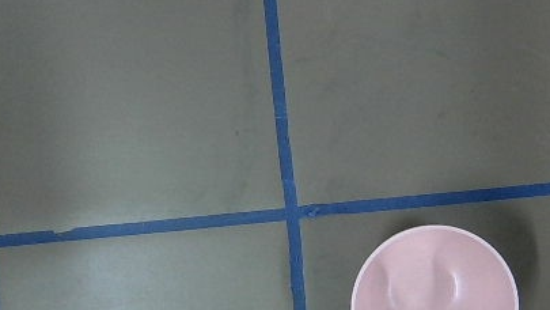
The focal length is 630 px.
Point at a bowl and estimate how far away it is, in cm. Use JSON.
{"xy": [435, 295], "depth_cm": 49.6}
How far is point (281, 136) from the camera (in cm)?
49.3
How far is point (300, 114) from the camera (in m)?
0.49
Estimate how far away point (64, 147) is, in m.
0.49
